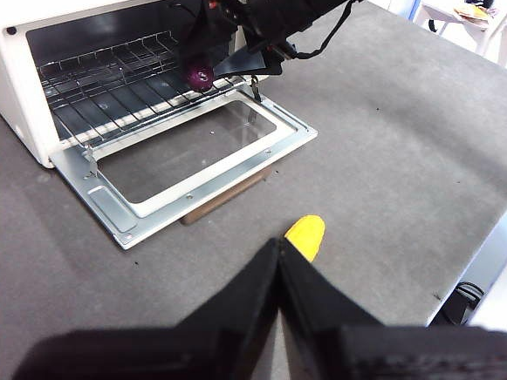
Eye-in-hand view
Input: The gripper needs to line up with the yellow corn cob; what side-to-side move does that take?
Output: 30 millimetres to the right.
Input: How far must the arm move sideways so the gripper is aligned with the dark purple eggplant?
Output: 101 millimetres to the left.
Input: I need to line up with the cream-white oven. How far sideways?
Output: 243 millimetres to the left.
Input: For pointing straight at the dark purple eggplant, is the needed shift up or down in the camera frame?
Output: Up.
